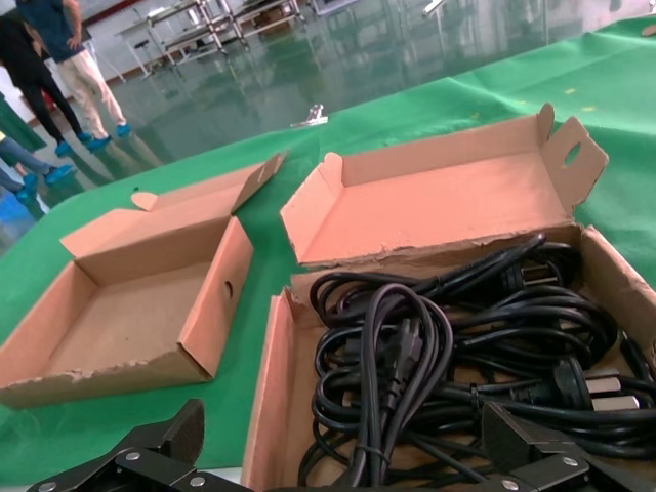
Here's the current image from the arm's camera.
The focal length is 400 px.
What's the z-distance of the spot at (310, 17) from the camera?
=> roughly 395.4 cm
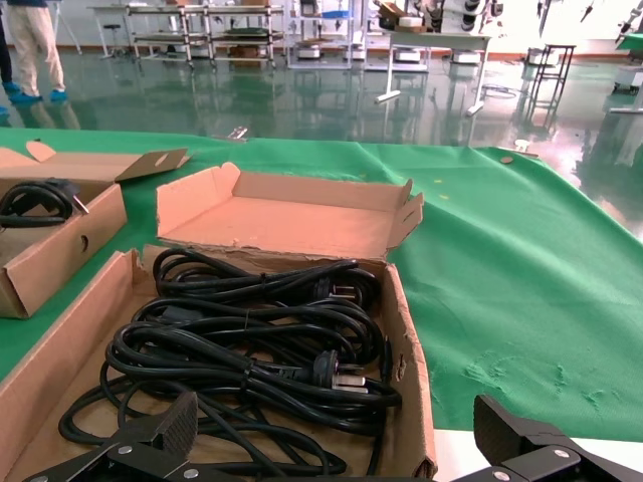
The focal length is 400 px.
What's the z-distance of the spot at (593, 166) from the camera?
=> roughly 233.4 cm
